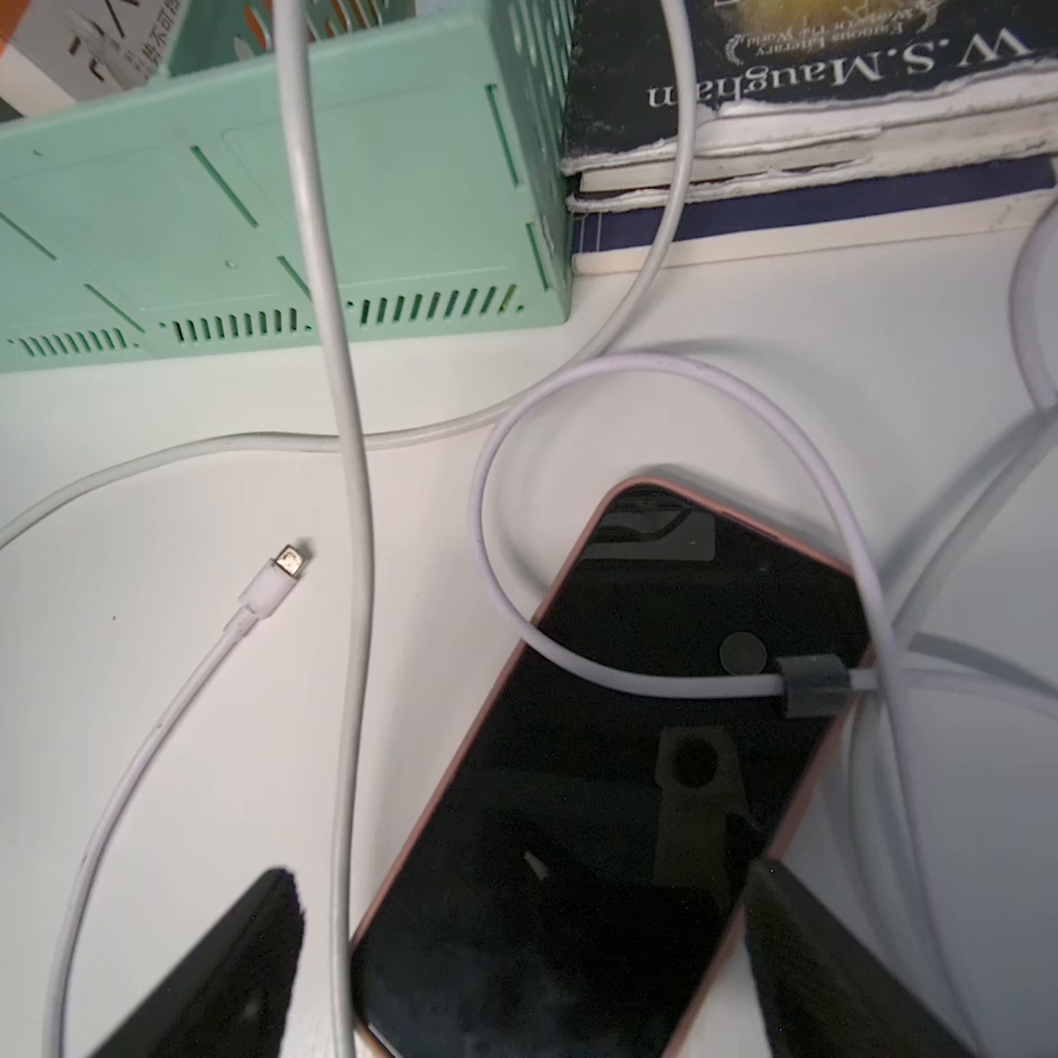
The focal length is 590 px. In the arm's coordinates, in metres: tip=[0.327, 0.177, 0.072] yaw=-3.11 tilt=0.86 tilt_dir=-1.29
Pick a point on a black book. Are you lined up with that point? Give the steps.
Black book: at (842, 90)
Spot straight below the gripper: (567, 858)
Gap right in the picture ≈ 0.086 m
Gap up in the picture ≈ 0.180 m
Picture right, in the arm's axes = (cos(yaw), sin(yaw)) = (cos(-3.11), sin(-3.11)) = (-1.000, -0.032)
Picture up, in the arm's axes = (-sin(yaw), cos(yaw)) = (0.032, -1.000)
Move = gap right × picture right + gap up × picture up = 0.086 × (-1.000, -0.032) + 0.180 × (0.032, -1.000) = (-0.080, -0.183) m
Target = tip + move = (0.327, 0.177) + (-0.080, -0.183) = (0.247, -0.006) m
Distance to move = √((-0.080)² + (-0.183)²) = 0.200 m
Lined up (within 0.02 m)? 0.200 ≥ 0.02, so no
